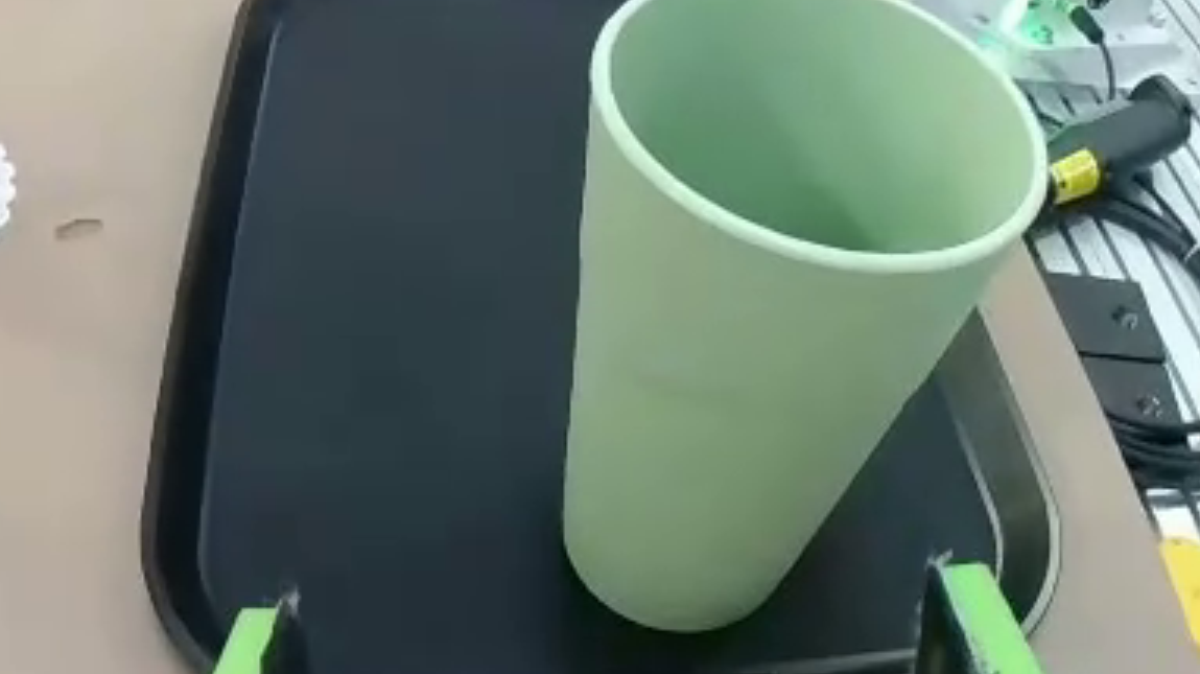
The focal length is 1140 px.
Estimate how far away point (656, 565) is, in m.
0.271
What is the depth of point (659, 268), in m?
0.198
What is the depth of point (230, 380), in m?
0.337
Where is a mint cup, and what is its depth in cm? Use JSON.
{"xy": [778, 296], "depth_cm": 19.0}
